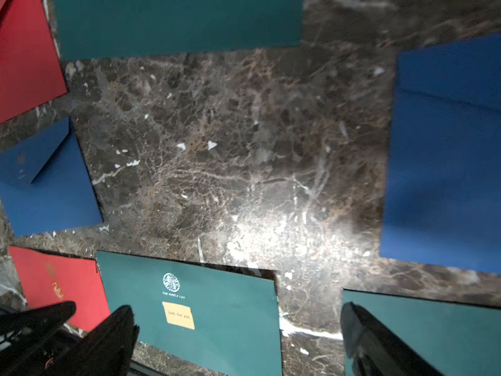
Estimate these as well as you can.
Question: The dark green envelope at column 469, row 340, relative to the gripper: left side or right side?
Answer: right

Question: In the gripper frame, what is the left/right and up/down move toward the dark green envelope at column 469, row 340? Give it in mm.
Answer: 140 to the right and 43 down

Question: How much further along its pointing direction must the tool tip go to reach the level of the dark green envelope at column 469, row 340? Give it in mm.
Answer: 15

